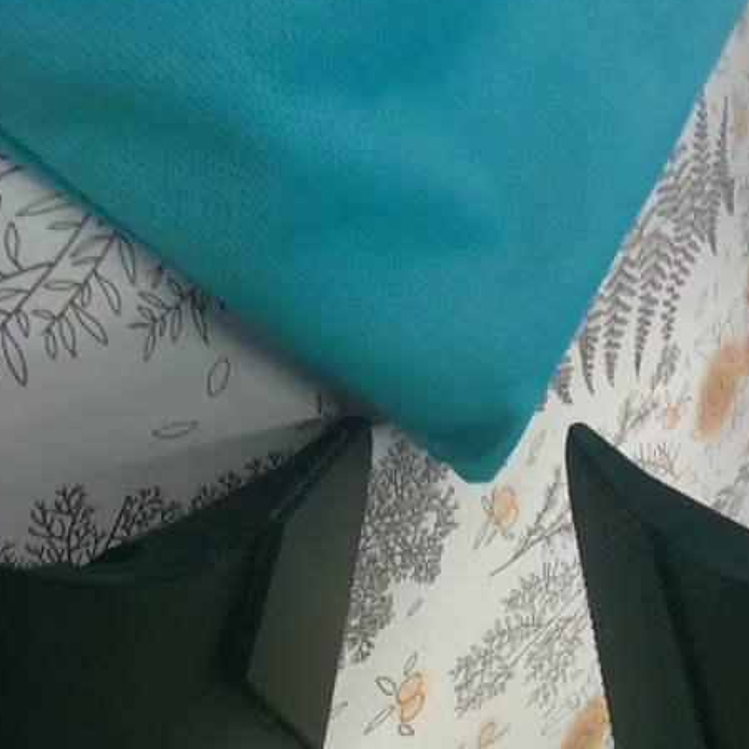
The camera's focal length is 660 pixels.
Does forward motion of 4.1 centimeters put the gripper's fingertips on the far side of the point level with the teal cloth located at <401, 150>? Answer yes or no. yes
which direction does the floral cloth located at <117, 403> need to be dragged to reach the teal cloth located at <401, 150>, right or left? right
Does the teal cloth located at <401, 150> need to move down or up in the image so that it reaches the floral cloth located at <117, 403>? down
